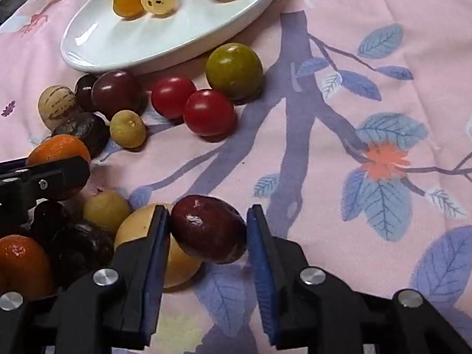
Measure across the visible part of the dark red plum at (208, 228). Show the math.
True size ≈ 2.6 cm
Edges: (208, 195), (208, 262)
Size in the image = 262 - 195 = 67 px
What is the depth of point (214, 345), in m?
0.126
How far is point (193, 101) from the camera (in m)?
0.207
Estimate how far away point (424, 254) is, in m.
0.118
